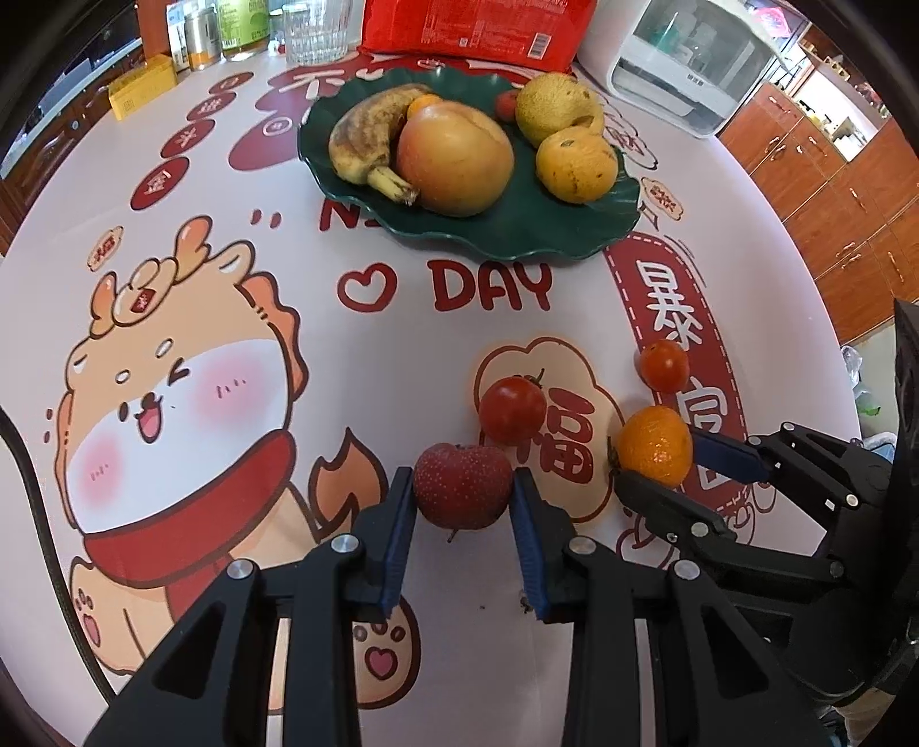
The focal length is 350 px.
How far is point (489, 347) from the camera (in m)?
0.166
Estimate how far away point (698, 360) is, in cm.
19.6
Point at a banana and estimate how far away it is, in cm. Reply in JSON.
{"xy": [362, 135], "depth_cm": 14.8}
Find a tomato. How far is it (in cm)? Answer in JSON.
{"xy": [661, 361], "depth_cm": 16.1}
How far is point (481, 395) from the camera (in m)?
0.157
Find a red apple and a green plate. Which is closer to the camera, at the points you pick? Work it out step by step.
Red apple: pixel (460, 483), depth ~ 10.3 cm
Green plate: pixel (528, 221), depth ~ 19.1 cm
Compare the depths: 10.3 < 19.1
Closer: red apple
